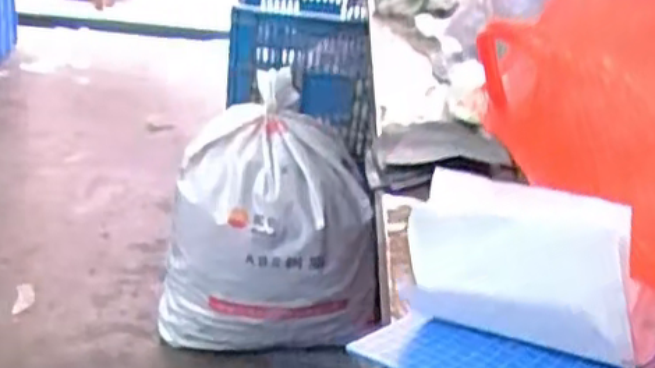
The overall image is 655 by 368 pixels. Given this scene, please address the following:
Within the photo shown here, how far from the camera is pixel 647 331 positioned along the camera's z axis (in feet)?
1.715

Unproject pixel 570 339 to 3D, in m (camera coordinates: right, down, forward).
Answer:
(0.142, 0.090, 0.489)

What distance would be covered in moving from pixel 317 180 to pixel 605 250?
1035 millimetres

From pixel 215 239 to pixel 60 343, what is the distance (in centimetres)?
48.0

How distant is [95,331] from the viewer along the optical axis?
1759 millimetres

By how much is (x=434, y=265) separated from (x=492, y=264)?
40mm

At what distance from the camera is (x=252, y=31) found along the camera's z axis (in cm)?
160.6

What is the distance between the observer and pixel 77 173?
8.106 ft

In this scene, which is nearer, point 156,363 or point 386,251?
point 386,251

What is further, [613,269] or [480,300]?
[480,300]

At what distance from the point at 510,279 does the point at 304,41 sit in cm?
124.3

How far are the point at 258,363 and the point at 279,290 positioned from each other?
0.611 ft

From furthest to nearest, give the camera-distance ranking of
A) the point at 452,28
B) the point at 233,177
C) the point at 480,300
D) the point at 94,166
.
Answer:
the point at 94,166
the point at 233,177
the point at 452,28
the point at 480,300

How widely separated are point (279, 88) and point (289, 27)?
19.3 centimetres

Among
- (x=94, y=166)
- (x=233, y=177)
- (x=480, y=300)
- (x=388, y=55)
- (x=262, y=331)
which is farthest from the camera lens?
(x=94, y=166)

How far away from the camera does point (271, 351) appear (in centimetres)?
163.3

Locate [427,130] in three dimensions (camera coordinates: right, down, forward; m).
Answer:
(0.101, -0.055, 0.852)

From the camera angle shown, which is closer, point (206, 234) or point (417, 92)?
point (417, 92)

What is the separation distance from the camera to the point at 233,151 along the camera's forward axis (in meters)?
1.422

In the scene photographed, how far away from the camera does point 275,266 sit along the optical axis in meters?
1.503

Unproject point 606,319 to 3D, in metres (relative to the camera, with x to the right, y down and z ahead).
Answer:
(0.155, 0.076, 0.467)

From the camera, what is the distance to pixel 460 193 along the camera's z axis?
0.505 m

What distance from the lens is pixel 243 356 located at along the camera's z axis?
163.5 centimetres
